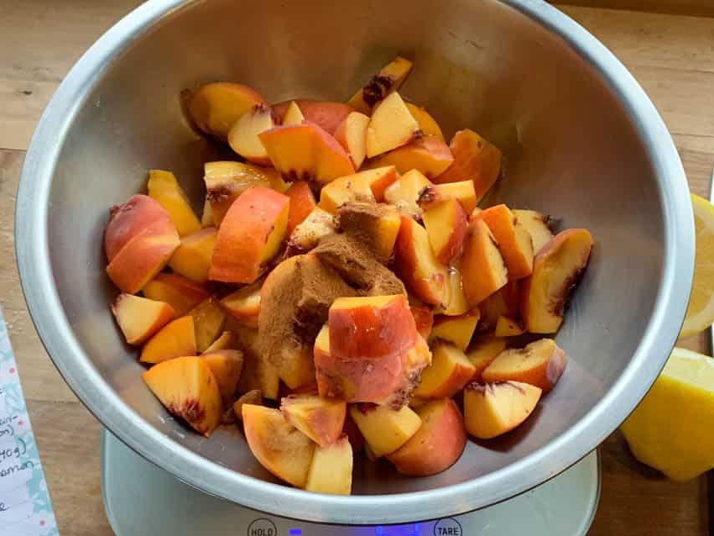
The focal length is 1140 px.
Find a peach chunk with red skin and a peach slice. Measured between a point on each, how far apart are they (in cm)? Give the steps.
Peach chunk with red skin: at (249, 236), depth ≈ 45.1 cm
Peach slice: at (554, 281), depth ≈ 46.9 cm
Offset across the image ≈ 12.6 cm
Depth offset = 46.9 − 45.1 = 1.8 cm
Straight-line distance = √(offset across the image² + depth offset²) = √(12.6² + 1.8²) = 12.7 cm
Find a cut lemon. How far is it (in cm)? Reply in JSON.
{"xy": [695, 415], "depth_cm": 47.6}
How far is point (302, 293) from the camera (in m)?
0.432
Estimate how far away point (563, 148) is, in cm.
49.0
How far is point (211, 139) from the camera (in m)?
0.520
